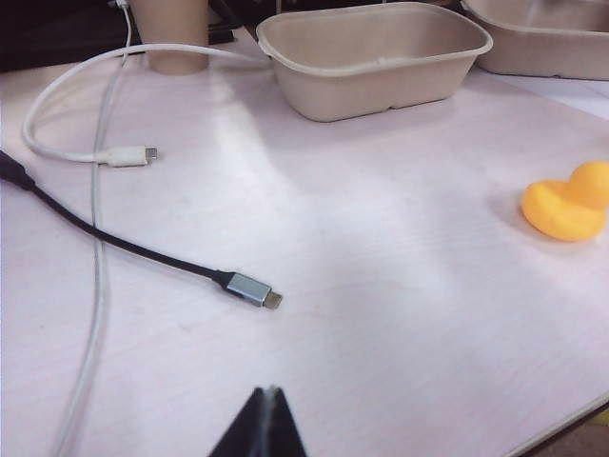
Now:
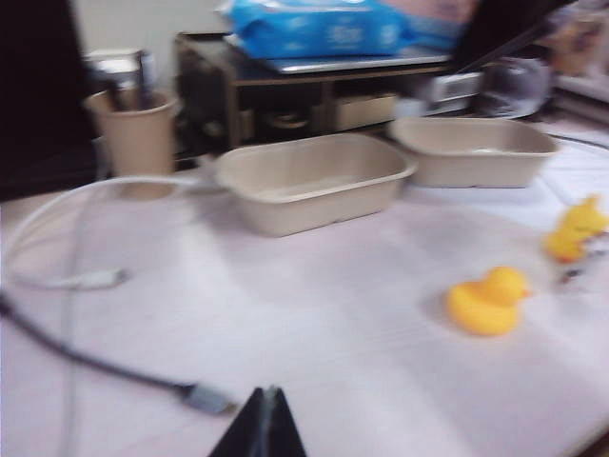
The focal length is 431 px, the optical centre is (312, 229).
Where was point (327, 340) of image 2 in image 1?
[380, 236]
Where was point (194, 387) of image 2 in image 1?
[235, 274]
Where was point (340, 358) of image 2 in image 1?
[394, 256]
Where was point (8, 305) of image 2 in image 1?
[31, 177]
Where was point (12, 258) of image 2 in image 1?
[35, 130]
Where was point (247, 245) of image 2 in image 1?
[290, 129]
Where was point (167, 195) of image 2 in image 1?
[201, 70]
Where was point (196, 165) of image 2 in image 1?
[232, 38]
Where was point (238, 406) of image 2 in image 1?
[280, 298]
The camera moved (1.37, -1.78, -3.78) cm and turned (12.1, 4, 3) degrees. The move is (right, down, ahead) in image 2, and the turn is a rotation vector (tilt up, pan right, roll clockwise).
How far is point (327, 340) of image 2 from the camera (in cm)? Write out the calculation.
Same point in image 1: (380, 236)
Lens distortion: small
Corrected for the turn = (380, 236) rotated by (-12.1, -4, -3) degrees = (353, 325)
Disparity in x = 353 - 327 = 26 px
Pixels from centre = 353 - 312 = 41 px
Depth = (focal length · move right - pixels from centre · move ahead) / disparity = (431 · 1.37 - 41 · (-3.78)) / 26 = (590.47 - (-154.98)) / 26 = 745.45 / 26 = 28.7 cm
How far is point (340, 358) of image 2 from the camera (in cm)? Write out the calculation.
Same point in image 1: (394, 256)
Lens distortion: small
Corrected for the turn = (394, 256) rotated by (-12.1, -4, -3) degrees = (369, 345)
Disparity in x = 369 - 340 = 29 px
Pixels from centre = 369 - 312 = 57 px
Depth = (focal length · move right - pixels from centre · move ahead) / disparity = (431 · 1.37 - 57 · (-3.78)) / 29 = (590.47 - (-215.46)) / 29 = 805.93 / 29 = 27.8 cm
